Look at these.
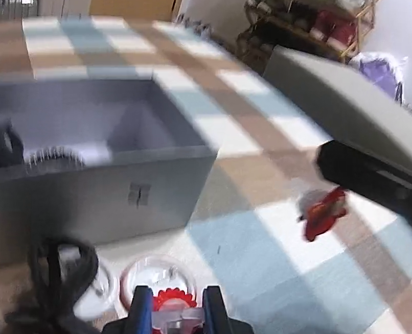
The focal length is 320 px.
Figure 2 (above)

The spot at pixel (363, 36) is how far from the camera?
Its depth is about 135.5 cm.
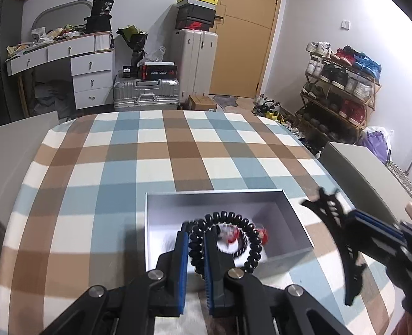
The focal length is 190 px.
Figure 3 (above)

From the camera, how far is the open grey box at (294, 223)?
The open grey box at (294, 223) sits about 21.9 cm away.
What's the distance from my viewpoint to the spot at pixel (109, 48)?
Looks like 118.7 cm.
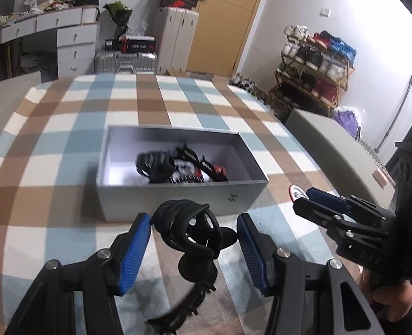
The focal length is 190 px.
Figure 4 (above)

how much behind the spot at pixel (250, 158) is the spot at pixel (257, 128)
The gap is 20.5 cm.
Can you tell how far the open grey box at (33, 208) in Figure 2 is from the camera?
Maybe 12.7 cm.
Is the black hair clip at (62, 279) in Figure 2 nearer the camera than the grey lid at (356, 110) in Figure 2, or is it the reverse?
It's the black hair clip.
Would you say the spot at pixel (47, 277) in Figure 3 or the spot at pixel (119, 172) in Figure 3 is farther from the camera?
Farther: the spot at pixel (119, 172) in Figure 3
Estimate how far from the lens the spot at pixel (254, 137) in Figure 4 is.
About 40.9 cm.
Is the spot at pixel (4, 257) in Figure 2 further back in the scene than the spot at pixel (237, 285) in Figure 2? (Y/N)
N
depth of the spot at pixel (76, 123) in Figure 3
Approximately 42.7 cm.
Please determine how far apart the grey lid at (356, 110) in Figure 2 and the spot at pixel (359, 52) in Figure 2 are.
approx 119.4 cm
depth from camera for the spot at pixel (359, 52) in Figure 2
Roughly 136.9 cm from the viewpoint.
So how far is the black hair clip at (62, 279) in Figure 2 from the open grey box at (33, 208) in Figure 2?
Around 3.8 cm.
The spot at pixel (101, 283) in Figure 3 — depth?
It's 16.6 cm away.
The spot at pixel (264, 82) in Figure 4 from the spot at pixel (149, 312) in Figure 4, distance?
Best guess: 234.3 cm.
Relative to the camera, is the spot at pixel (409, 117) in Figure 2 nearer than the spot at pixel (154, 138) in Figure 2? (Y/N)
N
